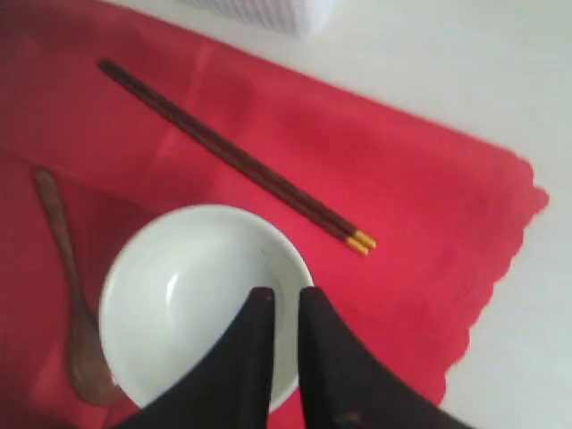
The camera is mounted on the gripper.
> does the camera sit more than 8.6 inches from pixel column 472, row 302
yes
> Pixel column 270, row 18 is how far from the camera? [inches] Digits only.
12.2
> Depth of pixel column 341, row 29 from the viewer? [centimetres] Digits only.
31.1
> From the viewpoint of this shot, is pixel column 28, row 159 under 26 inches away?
yes
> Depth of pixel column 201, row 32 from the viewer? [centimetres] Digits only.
33.0
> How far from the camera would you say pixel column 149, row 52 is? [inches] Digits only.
12.8
